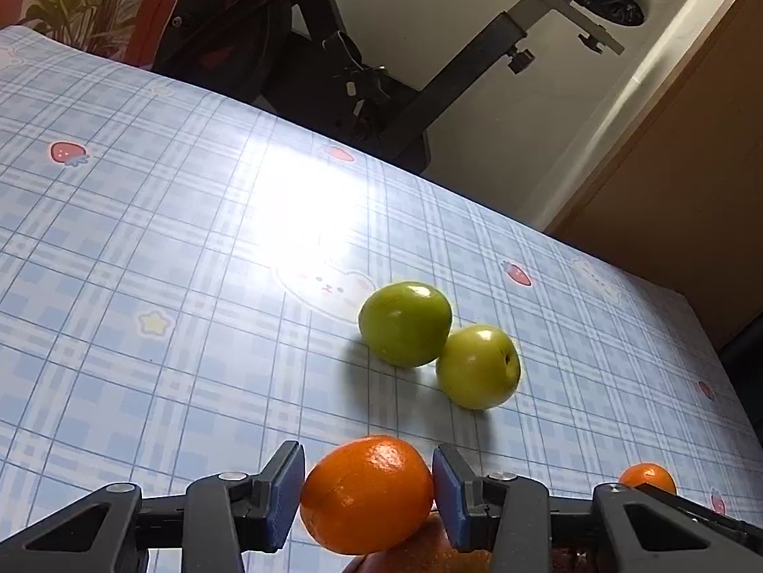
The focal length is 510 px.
1. With respect to the camera, is the orange at (x=366, y=497) moved farther or closer when it's brought to the green apple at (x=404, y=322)?
Options: farther | closer
farther
2. Does the green apple exceed the width that fits between gripper fingers opened to 2 cm?
Options: No | Yes
Yes
3. Picture-wise, is the orange at (x=366, y=497) up or down from the green apple?
Options: up | down
down
